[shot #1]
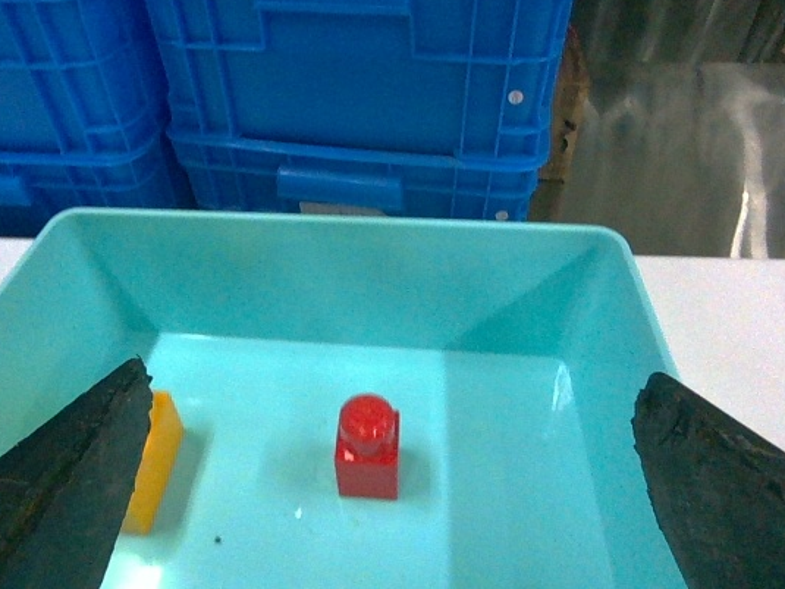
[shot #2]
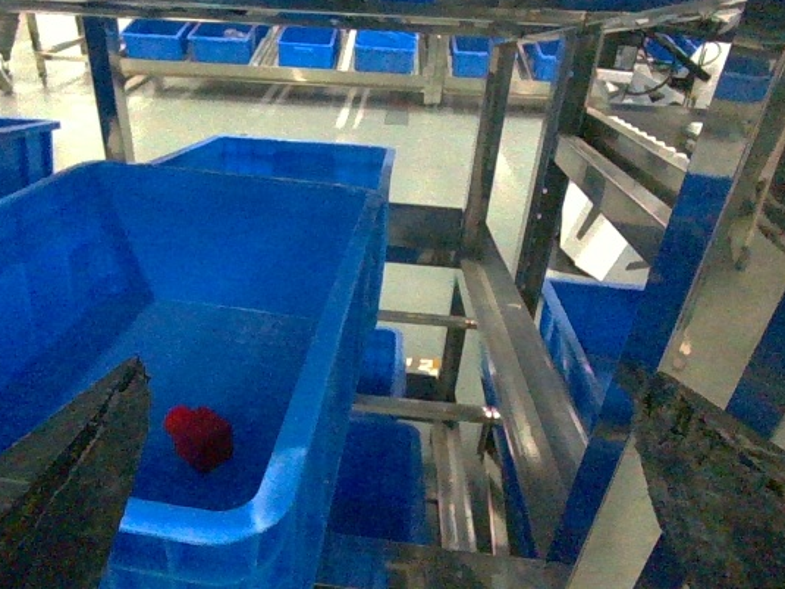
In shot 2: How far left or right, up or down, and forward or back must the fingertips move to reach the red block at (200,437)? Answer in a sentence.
Head 12.0 centimetres to the left, 27.8 centimetres down and 23.9 centimetres forward.
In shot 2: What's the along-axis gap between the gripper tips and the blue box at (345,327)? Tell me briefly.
22.7 centimetres.
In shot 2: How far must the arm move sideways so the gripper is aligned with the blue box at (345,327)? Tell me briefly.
0.9 centimetres to the left, roughly.
